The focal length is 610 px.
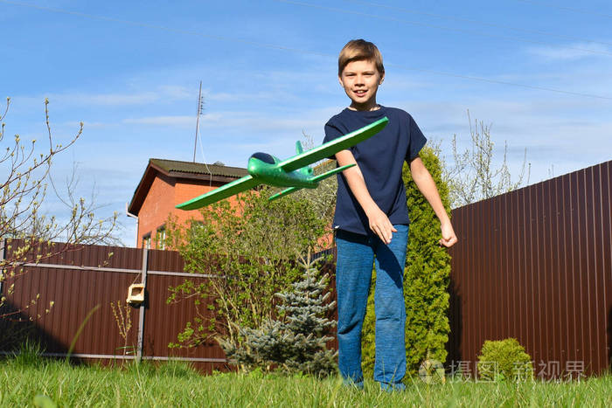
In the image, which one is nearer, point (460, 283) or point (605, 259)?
point (605, 259)

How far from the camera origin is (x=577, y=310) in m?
5.78

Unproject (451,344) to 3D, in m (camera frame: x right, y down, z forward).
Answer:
(1.78, 1.72, 7.49)

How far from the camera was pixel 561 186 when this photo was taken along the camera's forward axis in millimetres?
6070

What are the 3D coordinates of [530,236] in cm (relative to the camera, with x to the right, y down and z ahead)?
(236, 34, 643)

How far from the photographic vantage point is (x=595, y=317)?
559 cm

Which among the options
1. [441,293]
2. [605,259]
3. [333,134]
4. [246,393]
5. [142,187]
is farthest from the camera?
[142,187]

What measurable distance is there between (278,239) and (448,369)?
3391mm

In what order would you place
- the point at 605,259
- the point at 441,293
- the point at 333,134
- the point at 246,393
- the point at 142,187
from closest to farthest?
the point at 246,393, the point at 333,134, the point at 605,259, the point at 441,293, the point at 142,187

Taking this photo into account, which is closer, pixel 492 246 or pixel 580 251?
pixel 580 251

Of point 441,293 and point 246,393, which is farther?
point 441,293

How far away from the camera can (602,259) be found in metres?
5.56

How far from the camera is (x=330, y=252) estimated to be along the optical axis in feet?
32.3

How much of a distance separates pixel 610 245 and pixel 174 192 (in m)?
13.2

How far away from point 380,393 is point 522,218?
4798 mm

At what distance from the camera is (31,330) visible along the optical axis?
30.0 ft

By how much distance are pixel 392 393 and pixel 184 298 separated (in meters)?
8.16

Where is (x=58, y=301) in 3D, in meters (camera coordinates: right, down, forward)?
(-3.86, 1.52, 9.53)

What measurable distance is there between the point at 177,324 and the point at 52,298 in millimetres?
1971

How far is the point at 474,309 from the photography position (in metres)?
7.20

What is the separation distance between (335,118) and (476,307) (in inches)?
191

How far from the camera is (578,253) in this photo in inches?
229

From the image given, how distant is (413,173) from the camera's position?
10.1ft
